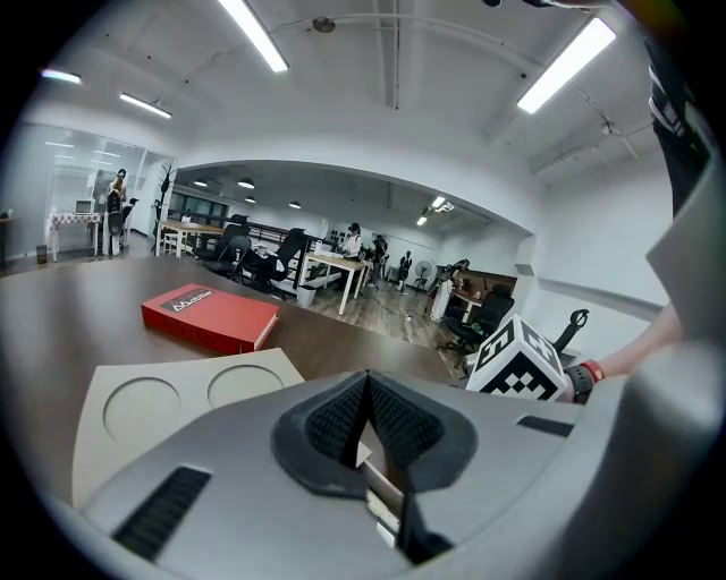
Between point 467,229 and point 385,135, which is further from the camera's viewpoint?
point 467,229

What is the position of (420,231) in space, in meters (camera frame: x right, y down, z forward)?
(1.595, -1.606, 4.510)

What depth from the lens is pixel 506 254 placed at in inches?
109.02

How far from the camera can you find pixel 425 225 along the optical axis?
14.624 feet

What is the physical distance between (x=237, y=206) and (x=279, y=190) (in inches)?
64.15

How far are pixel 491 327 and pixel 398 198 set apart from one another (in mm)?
3985

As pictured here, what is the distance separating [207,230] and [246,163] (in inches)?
57.54

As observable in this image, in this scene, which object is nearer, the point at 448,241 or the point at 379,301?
the point at 379,301

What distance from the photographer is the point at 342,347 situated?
366 millimetres

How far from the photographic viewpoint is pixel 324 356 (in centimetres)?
31.6

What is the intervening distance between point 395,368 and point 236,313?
1.116 feet

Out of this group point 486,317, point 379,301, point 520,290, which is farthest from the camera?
point 379,301

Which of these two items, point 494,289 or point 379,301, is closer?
point 494,289

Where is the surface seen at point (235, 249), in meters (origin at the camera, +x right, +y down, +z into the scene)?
(-1.818, -0.562, 2.084)

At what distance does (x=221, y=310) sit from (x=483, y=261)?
4603 mm

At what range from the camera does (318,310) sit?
7.672 feet

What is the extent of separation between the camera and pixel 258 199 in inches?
170.04

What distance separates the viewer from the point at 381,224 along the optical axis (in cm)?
454.1

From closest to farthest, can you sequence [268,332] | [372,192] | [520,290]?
[268,332] < [520,290] < [372,192]

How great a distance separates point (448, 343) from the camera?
2301mm

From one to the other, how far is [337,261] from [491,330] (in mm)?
2187

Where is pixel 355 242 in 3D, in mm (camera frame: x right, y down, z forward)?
(-151, -947, 3431)

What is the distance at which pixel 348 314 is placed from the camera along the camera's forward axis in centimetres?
252.4
